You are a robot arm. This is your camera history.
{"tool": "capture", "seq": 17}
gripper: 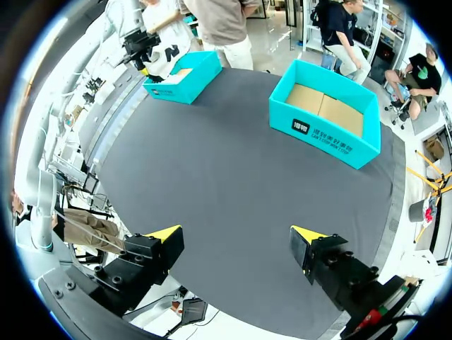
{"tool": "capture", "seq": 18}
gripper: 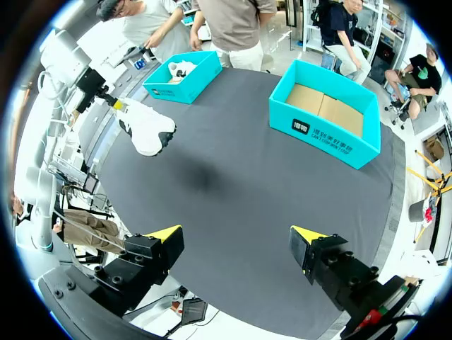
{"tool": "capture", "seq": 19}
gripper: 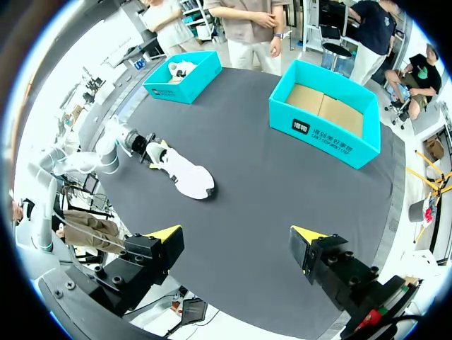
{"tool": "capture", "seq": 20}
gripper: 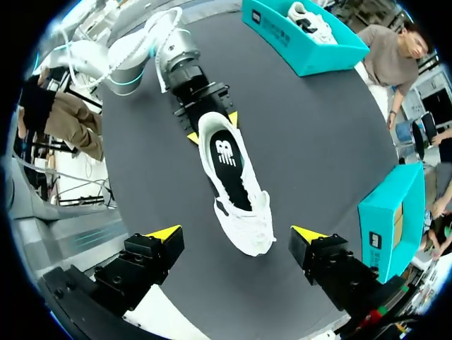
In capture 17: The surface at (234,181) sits 0.478 m from the camera.
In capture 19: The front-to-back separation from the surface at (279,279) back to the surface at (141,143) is 0.159 m.
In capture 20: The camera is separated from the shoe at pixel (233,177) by 0.296 m.
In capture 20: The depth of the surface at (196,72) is 0.205 m.
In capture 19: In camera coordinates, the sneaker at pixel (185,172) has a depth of 0.443 m.
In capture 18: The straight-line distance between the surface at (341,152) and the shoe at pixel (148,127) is 0.542 m.
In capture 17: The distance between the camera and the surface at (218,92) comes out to 0.627 m.
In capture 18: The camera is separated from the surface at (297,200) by 0.421 m.
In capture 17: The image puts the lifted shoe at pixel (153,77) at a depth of 0.412 m.
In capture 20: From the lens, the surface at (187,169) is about 0.335 m away.
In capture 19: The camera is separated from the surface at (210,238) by 0.436 m.
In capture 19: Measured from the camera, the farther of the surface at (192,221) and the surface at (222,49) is the surface at (222,49).
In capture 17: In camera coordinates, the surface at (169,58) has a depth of 0.401 m.
